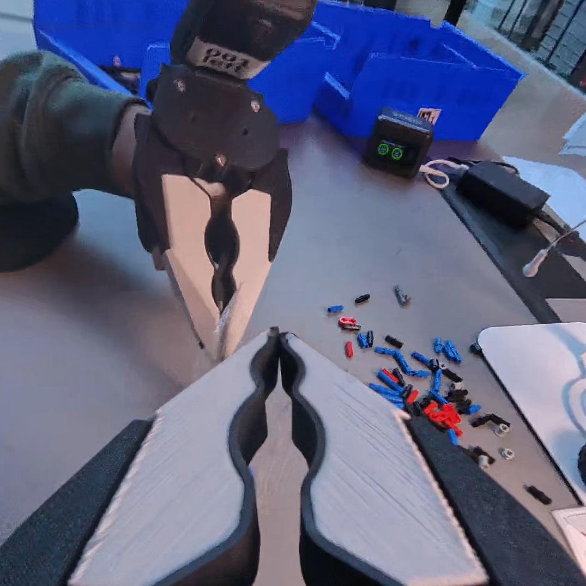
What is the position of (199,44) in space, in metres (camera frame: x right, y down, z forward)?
(-0.047, -0.116, 0.246)

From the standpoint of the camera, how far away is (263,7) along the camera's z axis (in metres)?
0.206

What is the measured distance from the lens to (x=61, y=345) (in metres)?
0.296

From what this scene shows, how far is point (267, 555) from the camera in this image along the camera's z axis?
0.717ft

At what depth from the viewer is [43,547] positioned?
0.061 metres

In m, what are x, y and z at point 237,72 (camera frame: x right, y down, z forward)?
(-0.032, -0.114, 0.272)

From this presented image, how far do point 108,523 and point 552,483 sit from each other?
1.107 ft

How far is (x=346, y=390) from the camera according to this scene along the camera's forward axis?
0.339ft

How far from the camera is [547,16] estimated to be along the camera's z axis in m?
5.134

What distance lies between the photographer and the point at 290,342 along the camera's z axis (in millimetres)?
126

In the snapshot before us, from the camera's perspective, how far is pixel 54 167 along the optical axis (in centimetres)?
33.4

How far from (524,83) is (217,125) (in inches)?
191.43

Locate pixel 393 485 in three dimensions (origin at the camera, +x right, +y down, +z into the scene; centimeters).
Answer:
(1.8, 3.6, 7.5)

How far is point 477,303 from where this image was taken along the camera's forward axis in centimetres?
44.9
